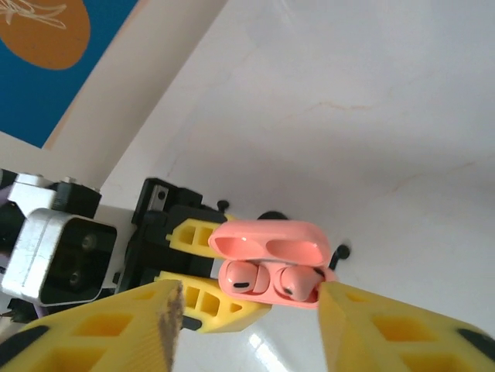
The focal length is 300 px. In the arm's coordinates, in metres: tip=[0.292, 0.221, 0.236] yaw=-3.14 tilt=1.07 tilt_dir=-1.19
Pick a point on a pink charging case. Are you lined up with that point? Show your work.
Pink charging case: at (274, 244)
Going straight down, the gripper lands at: (397, 329)
Error right in the picture ≈ -0.014 m
Error up in the picture ≈ 0.029 m
Picture right, in the arm's axes = (cos(yaw), sin(yaw)) = (cos(-3.14), sin(-3.14)) = (-1.000, -0.002)
Picture up, in the arm's axes = (-sin(yaw), cos(yaw)) = (0.002, -1.000)
Move = error right × picture right + error up × picture up = -0.014 × (-1.000, -0.002) + 0.029 × (0.002, -1.000) = (0.014, -0.029) m
New position = tip + move = (0.292, 0.221) + (0.014, -0.029) = (0.306, 0.192) m
Distance to move = √(0.014² + (-0.029)²) = 0.032 m
Lined up (within 0.02 m)? 0.032 ≥ 0.02, so no
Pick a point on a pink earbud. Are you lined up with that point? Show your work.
Pink earbud: at (246, 277)
Going straight down, the gripper lands at: (397, 329)
Error right in the picture ≈ -0.031 m
Error up in the picture ≈ 0.016 m
Picture right, in the arm's axes = (cos(yaw), sin(yaw)) = (cos(-3.14), sin(-3.14)) = (-1.000, -0.002)
Picture up, in the arm's axes = (-sin(yaw), cos(yaw)) = (0.002, -1.000)
Move = error right × picture right + error up × picture up = -0.031 × (-1.000, -0.002) + 0.016 × (0.002, -1.000) = (0.031, -0.016) m
New position = tip + move = (0.292, 0.221) + (0.031, -0.016) = (0.323, 0.205) m
Distance to move = √(0.031² + (-0.016)²) = 0.035 m
Lined up (within 0.02 m)? 0.035 ≥ 0.02, so no
